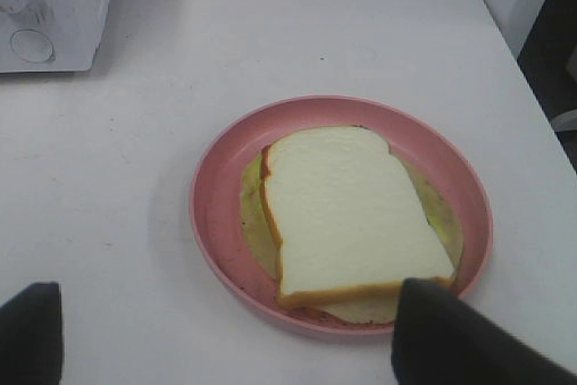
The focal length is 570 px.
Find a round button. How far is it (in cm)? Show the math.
Pixel: (32, 45)
Edges: (11, 46), (52, 46)
Apparent size = 52 - 11 = 41 px
Physical size ~ 3.5 cm
Depth = focal length * physical size / apparent size = 570 * 3.5 / 41 = 48.7 cm
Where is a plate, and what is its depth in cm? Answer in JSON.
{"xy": [414, 140], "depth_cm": 45.2}
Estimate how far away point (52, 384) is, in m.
0.112
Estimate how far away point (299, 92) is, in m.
0.523
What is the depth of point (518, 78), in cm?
52.9
